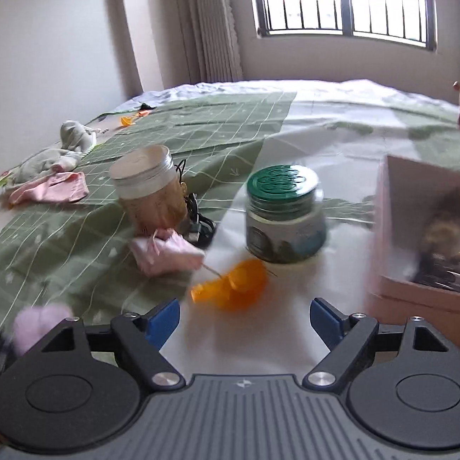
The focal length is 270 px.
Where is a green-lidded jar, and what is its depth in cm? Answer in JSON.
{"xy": [286, 227], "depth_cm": 22.6}
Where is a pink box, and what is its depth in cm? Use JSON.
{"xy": [392, 253], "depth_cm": 24.6}
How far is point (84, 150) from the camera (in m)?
0.652
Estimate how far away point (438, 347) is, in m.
0.064
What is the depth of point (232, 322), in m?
0.220
